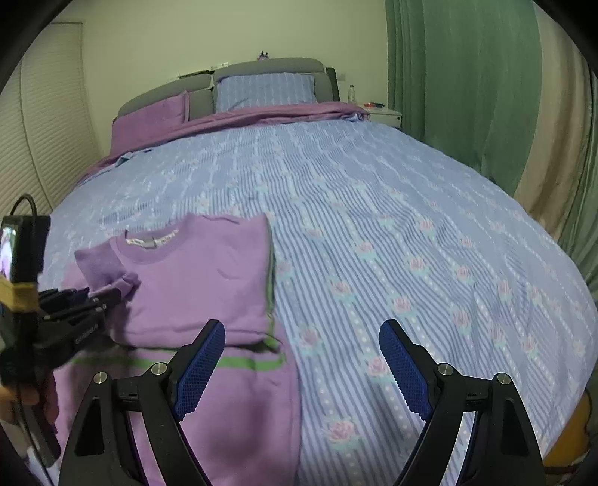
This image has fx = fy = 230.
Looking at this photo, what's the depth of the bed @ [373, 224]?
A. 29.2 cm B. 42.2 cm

A. 29.2 cm

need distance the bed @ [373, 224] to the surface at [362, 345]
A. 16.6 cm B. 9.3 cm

A. 16.6 cm

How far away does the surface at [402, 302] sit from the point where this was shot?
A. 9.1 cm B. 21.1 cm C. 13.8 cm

B. 21.1 cm

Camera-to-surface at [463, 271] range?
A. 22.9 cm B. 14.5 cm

A. 22.9 cm

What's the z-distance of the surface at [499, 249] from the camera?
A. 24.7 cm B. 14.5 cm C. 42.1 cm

A. 24.7 cm

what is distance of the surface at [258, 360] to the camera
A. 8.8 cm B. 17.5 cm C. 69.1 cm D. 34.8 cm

B. 17.5 cm

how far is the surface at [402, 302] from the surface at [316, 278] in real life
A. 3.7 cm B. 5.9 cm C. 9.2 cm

C. 9.2 cm

